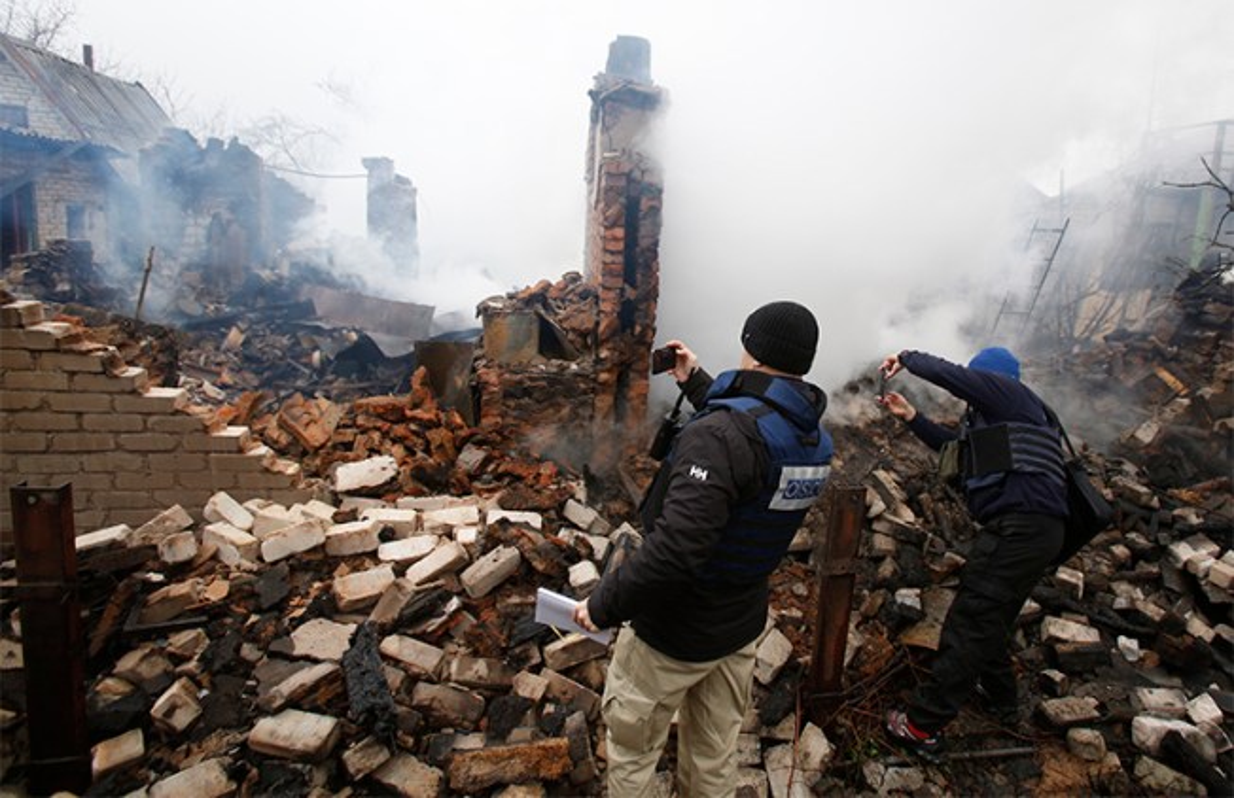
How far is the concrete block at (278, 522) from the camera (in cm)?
435.9
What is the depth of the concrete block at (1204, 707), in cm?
361.4
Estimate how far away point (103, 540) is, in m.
3.629
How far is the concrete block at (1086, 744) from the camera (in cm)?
336.7
